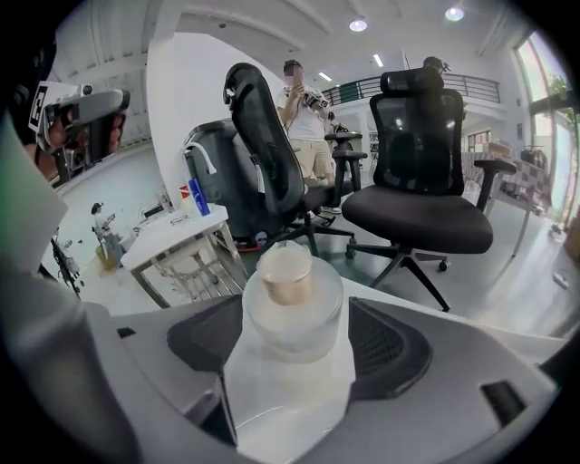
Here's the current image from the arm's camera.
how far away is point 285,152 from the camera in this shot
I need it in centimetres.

55.1

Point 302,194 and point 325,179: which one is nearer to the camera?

point 302,194

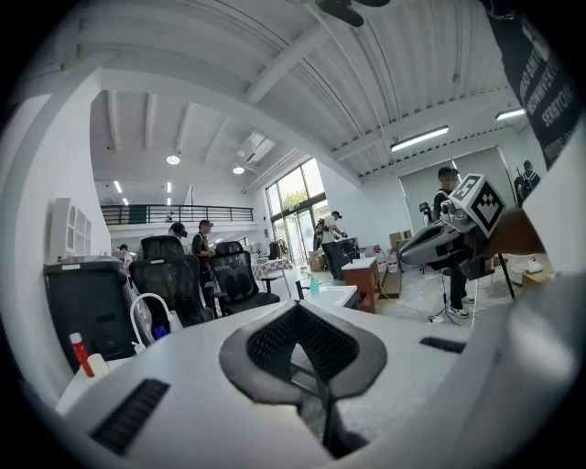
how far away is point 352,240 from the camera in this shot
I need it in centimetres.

366.3

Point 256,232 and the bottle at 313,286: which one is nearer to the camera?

bottle at 313,286

